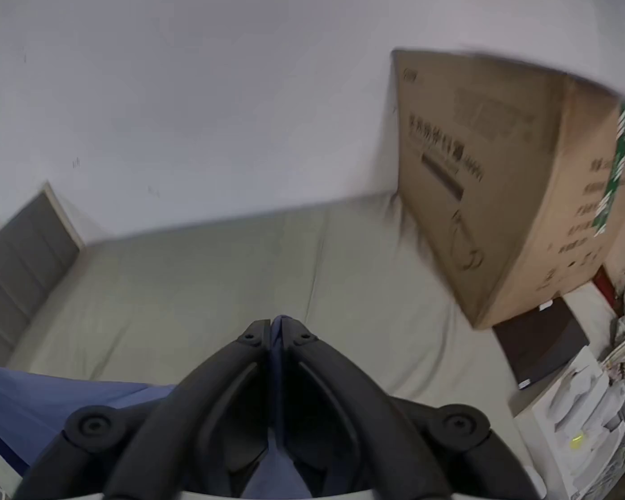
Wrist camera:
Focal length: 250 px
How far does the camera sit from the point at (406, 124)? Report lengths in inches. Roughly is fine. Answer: 28 in.
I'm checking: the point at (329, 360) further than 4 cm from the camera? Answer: Yep.
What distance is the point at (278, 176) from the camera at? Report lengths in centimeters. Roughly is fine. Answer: 84 cm.
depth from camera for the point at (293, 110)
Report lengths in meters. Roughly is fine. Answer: 0.70 m.
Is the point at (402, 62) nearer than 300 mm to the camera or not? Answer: Nope.
